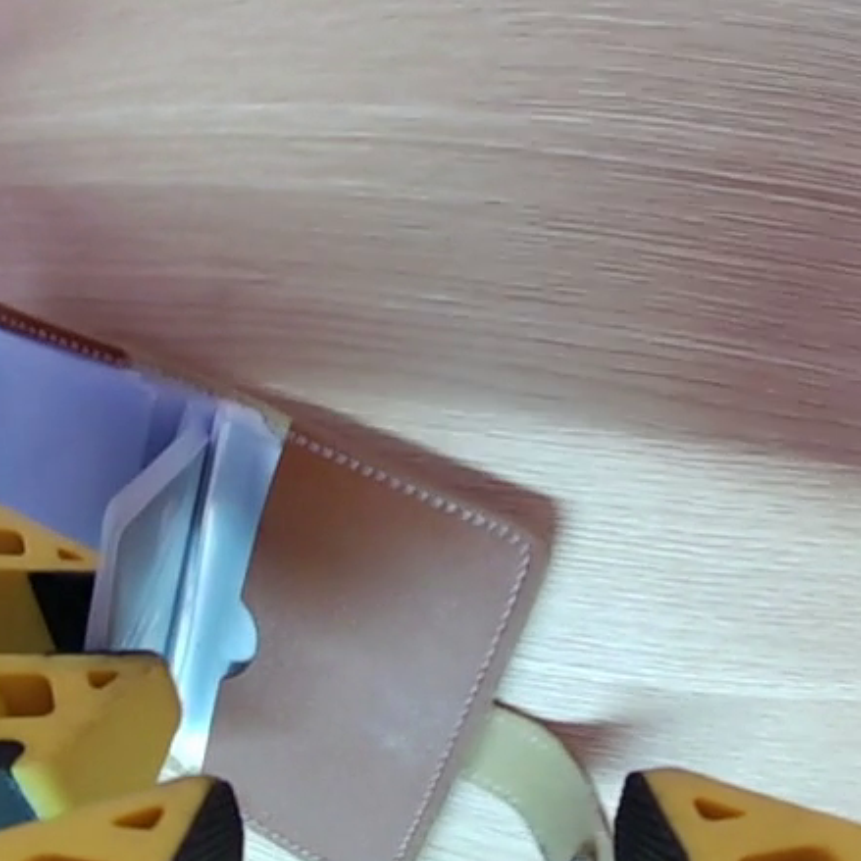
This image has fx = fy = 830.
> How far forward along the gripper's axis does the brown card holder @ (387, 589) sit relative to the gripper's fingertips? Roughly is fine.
7 centimeters
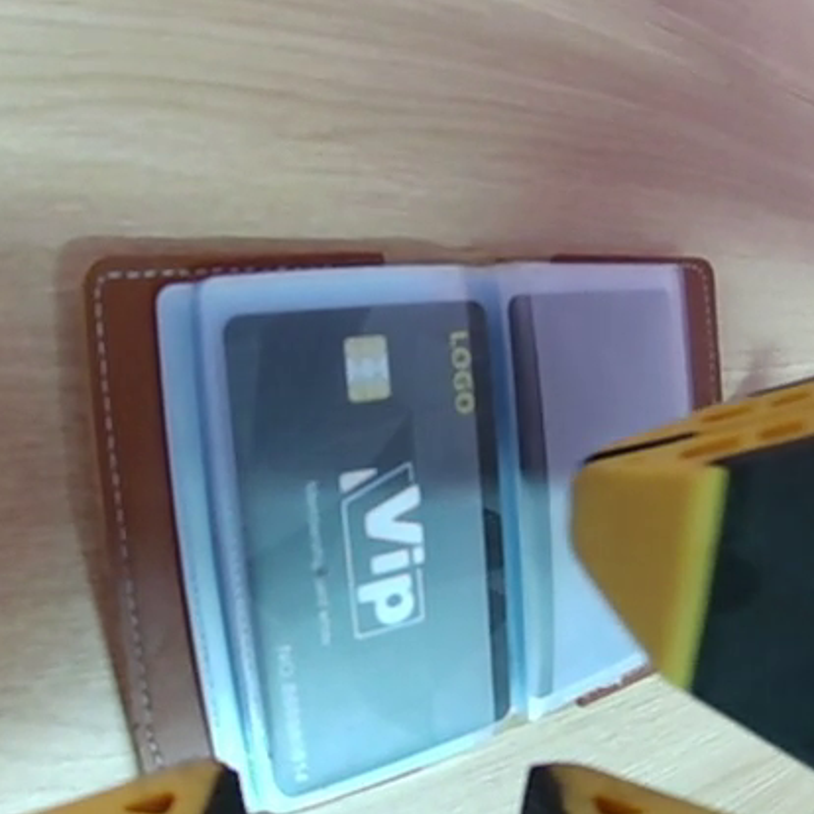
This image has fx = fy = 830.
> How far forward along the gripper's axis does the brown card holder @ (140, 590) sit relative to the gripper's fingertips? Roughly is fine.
5 centimeters
